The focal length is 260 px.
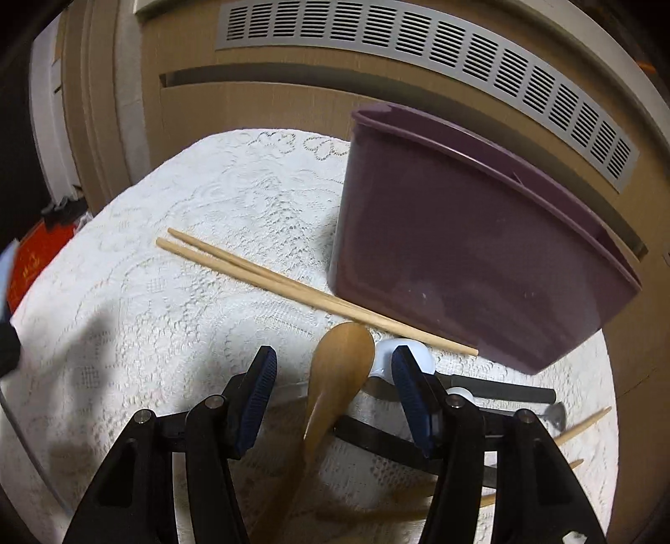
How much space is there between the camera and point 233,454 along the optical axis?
0.062m

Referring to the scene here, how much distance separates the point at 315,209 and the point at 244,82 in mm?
242

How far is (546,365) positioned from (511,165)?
0.141 meters

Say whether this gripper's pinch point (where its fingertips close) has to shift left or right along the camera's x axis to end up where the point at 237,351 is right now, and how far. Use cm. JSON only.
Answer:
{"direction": "left", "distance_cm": 5.3}

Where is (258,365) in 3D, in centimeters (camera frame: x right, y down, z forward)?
(-3.1, 3.4, 10.0)

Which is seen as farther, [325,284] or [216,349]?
[325,284]

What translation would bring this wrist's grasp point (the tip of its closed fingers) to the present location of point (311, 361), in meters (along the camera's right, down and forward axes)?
(-0.013, 0.005, 0.004)

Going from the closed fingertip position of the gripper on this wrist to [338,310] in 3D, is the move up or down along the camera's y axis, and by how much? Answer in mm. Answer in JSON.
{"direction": "up", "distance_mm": 21}

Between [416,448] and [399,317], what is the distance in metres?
0.078

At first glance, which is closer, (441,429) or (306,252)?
(441,429)

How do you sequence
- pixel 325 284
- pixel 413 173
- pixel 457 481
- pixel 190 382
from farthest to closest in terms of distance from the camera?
1. pixel 325 284
2. pixel 190 382
3. pixel 413 173
4. pixel 457 481

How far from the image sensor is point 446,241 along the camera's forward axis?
0.106m

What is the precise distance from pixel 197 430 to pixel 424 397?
2.94 inches

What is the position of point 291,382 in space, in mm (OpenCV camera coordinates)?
(-21, 50, 123)

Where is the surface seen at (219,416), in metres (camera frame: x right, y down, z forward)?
(-0.036, 0.042, 0.069)

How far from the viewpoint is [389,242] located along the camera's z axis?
0.395ft

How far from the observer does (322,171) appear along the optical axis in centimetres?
25.9

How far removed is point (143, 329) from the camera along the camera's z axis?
0.401ft

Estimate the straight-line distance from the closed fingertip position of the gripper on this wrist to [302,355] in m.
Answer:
0.019

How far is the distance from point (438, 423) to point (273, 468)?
0.077 meters

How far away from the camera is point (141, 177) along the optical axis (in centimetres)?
39.5

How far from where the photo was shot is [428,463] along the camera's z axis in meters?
0.099

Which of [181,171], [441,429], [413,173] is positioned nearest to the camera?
[441,429]

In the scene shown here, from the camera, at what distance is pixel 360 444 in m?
0.105

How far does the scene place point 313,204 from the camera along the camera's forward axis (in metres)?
0.221

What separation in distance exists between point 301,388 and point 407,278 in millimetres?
78

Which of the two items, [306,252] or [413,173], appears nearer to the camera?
[413,173]
